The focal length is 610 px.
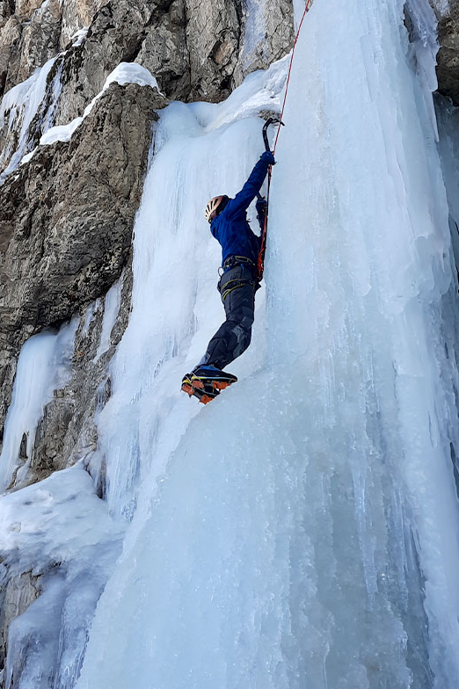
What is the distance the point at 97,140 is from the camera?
22.2ft

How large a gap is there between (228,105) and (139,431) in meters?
4.14

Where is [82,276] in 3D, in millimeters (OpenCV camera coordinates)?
(-1688, -781, 6977)

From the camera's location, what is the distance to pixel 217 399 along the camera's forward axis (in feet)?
10.2

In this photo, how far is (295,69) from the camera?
165 inches

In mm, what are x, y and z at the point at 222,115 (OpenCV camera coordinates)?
(-75, -2609, 6919)

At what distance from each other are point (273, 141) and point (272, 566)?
4109mm

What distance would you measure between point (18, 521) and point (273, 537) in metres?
3.02

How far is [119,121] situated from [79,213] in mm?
1160

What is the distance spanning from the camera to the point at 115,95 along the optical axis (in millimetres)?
6866

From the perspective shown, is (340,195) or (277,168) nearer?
(340,195)

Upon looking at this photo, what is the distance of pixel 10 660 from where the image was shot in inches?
148

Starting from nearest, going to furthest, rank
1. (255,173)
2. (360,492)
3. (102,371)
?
(360,492) < (255,173) < (102,371)

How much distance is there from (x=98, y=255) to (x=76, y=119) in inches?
70.2

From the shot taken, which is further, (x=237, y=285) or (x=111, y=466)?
(x=111, y=466)

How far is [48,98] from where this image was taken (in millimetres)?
8706

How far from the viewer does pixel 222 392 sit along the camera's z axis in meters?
3.17

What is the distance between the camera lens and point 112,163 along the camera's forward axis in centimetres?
666

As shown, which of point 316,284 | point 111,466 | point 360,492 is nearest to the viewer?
point 360,492

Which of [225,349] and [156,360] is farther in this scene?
[156,360]

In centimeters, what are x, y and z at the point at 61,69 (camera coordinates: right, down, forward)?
(-237, -387, 855)

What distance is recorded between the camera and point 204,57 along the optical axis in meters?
7.59

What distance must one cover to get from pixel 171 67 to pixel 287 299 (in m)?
5.36
